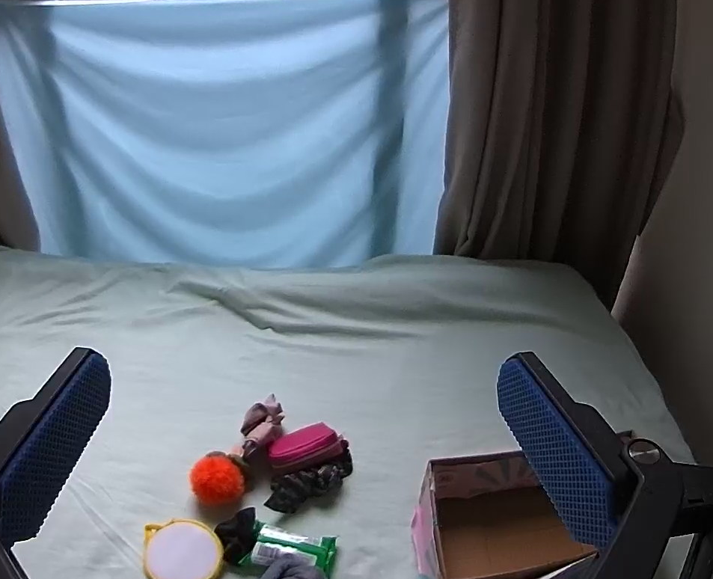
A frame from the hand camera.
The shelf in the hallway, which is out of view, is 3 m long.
I need to know which is nearer the camera, pixel <137, 399> or the green wipes packet at pixel <292, 544>. the green wipes packet at pixel <292, 544>
I'm trying to tell which is farther from the camera, the orange pompom at pixel <217, 477> or pixel <135, 54>. pixel <135, 54>
Range to the magenta pouch at pixel <304, 443>? Use millimeters. Roughly is fine. Spell it out. five hundred ninety-eight millimetres
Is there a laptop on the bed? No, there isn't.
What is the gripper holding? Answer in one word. Nothing
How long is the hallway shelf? 3 m
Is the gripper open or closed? The gripper is open.
